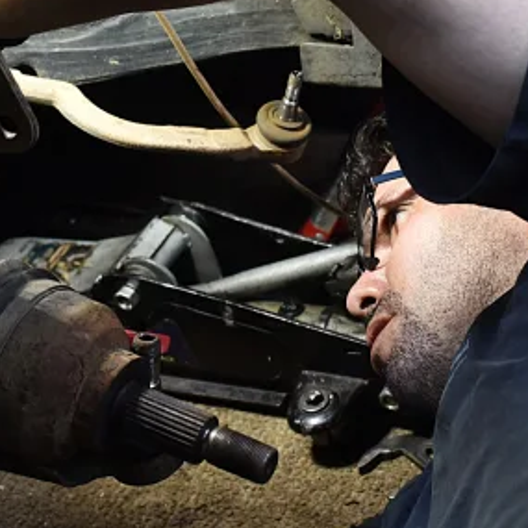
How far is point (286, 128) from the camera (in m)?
1.394
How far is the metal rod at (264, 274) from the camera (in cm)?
183.6
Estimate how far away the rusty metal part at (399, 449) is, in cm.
174.7
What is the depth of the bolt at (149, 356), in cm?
97.4
